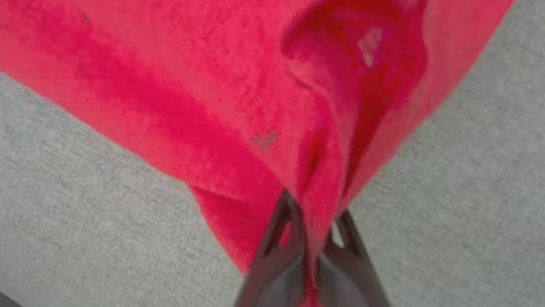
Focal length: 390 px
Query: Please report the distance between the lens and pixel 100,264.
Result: 0.183 m
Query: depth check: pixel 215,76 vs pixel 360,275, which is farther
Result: Pixel 215,76
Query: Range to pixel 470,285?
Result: 0.150 m
